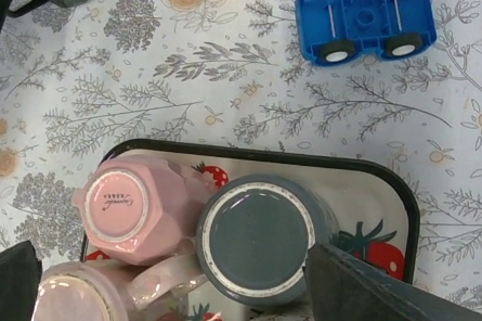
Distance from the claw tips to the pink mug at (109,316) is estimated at 15.8cm.
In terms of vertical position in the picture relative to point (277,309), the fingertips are further up.
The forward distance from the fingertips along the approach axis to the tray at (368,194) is 14.0cm.
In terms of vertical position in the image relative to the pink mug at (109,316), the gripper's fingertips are further up.
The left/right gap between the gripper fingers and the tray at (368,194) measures 14.5cm right.
